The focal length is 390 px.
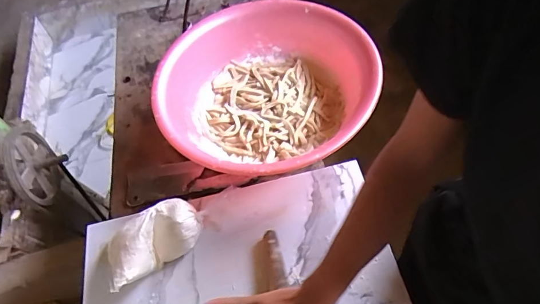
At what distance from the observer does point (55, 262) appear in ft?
3.009

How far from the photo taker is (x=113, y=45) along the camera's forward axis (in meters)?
2.274

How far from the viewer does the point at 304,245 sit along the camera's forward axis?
2.095 feet

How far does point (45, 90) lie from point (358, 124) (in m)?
1.890

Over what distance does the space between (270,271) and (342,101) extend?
367 mm

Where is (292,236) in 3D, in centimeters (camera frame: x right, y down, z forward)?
(3.7, 13.9, 64.7)

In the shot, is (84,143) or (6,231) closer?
(6,231)

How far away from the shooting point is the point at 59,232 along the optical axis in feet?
3.370

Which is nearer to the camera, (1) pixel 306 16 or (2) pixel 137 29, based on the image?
(1) pixel 306 16

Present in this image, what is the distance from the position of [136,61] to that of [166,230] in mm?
484

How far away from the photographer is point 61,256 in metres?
0.932

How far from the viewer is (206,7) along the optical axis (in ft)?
3.419

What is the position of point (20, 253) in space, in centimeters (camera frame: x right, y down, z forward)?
(-58.7, 23.9, 94.0)

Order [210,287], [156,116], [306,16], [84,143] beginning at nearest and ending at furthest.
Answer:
1. [210,287]
2. [156,116]
3. [306,16]
4. [84,143]

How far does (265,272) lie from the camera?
60.2 centimetres

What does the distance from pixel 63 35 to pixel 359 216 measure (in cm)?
231.2

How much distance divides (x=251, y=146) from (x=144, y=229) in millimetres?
248

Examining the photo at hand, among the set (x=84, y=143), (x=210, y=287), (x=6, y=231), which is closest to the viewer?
(x=210, y=287)

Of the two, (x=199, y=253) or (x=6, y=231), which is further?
(x=6, y=231)

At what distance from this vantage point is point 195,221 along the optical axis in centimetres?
63.7

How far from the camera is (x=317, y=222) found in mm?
654

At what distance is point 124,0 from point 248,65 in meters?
1.673

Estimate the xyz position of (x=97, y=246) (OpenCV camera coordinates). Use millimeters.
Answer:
(-297, 162, 682)
